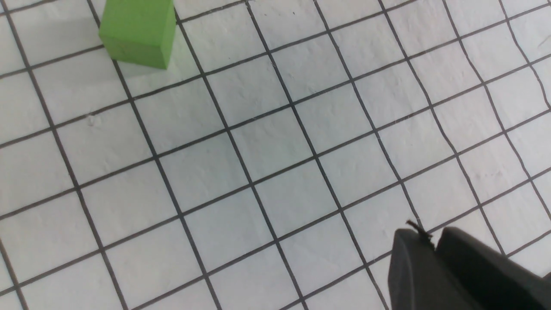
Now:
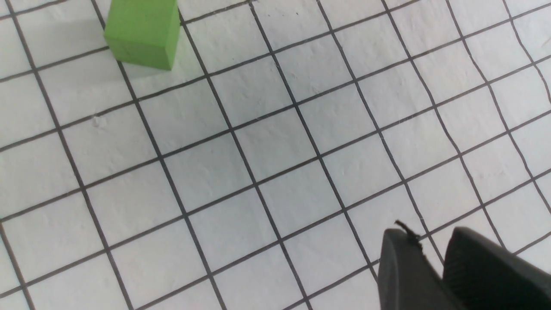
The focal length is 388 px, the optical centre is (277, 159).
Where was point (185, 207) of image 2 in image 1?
[180, 207]
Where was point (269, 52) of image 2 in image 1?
[266, 52]
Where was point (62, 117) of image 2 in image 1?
[57, 116]
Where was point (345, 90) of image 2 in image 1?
[342, 89]
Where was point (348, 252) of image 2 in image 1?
[344, 252]
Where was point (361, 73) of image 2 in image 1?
[358, 73]
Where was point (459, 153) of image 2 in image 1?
[456, 153]
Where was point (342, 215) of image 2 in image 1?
[338, 215]
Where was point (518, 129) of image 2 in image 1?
[514, 130]
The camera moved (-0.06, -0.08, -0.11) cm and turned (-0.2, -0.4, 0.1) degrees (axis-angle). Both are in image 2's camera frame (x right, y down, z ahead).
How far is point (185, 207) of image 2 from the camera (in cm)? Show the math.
Match in image 1: (180, 207)
Lens distortion: small
Without the rotation = (180, 207) rotated by (0.2, 0.4, -0.1) degrees = (183, 206)
Parallax in x = 183 - 185 = -2 px, too small to triangulate
Depth: about 23.6 cm
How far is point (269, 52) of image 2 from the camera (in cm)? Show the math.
Match in image 1: (266, 52)
Lens distortion: small
Without the rotation = (266, 52) rotated by (0.2, 0.4, -0.1) degrees = (269, 51)
Parallax in y = 51 - 52 = -1 px, too small to triangulate
Depth: about 26.2 cm
